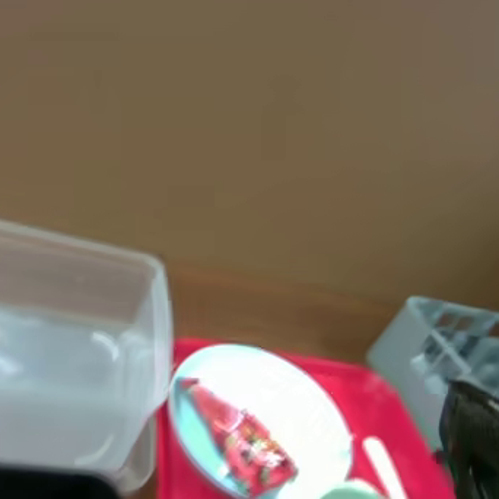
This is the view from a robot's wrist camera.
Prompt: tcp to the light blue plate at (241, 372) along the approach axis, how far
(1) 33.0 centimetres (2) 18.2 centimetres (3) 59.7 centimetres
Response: 1

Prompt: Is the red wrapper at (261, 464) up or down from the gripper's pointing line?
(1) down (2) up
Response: 1

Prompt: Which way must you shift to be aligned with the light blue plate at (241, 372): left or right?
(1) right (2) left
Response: 1

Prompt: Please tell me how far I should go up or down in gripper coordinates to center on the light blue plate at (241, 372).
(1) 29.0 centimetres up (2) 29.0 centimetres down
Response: 2

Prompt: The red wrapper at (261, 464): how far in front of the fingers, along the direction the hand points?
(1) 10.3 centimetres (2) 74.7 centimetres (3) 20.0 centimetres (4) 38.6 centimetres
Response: 3

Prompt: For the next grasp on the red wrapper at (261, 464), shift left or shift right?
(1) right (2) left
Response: 1

